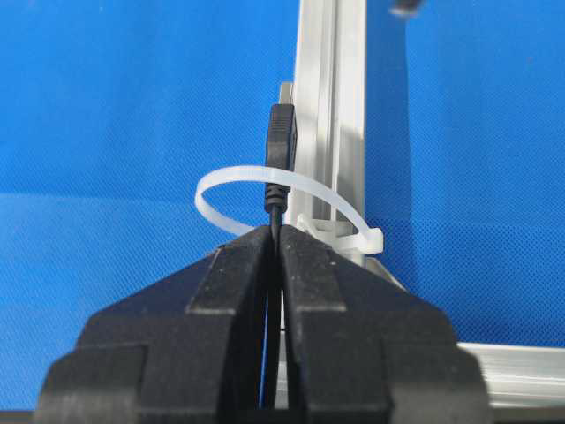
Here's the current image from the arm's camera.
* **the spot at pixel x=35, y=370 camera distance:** 213 millimetres
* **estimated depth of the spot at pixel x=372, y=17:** 285 millimetres
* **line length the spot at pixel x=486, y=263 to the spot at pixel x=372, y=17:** 137 millimetres
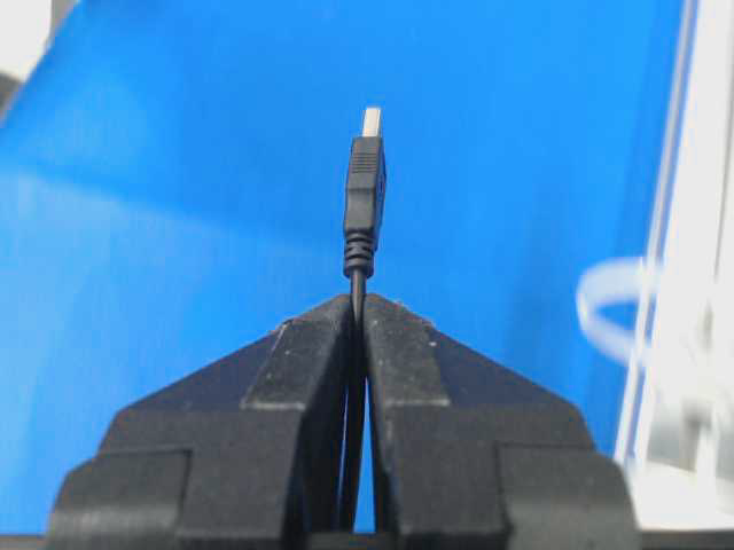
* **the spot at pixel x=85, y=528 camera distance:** 64 millimetres
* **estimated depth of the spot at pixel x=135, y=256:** 260 millimetres
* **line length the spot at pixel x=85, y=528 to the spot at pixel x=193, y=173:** 223 millimetres
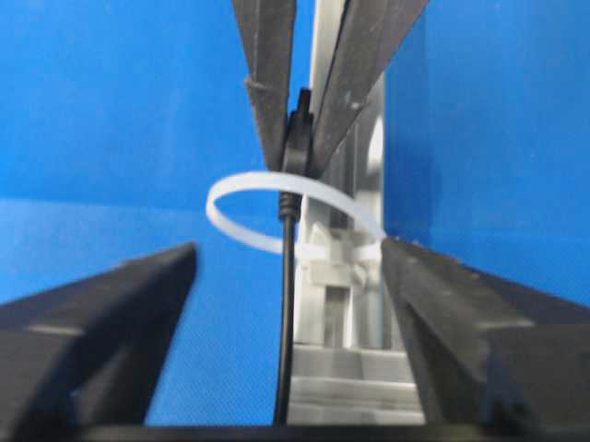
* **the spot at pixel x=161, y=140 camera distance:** 258 millimetres
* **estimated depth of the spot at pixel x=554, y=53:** 272 millimetres
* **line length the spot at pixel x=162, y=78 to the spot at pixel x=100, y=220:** 75 millimetres
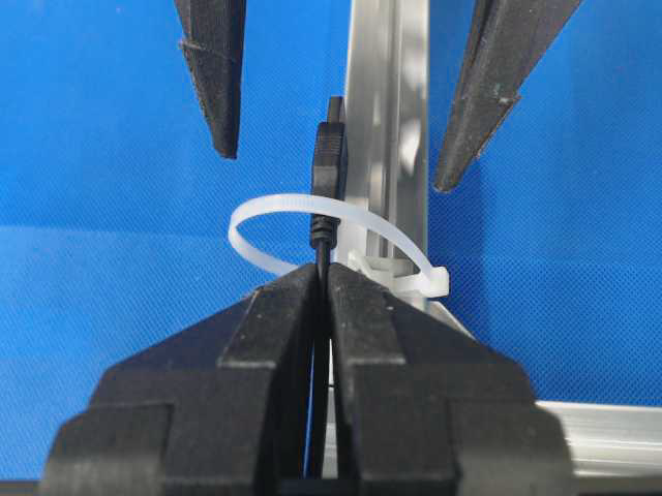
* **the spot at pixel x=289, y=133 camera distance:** 262 millimetres
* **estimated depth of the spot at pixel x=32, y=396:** 218 millimetres
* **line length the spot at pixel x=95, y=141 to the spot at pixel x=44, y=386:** 98 millimetres
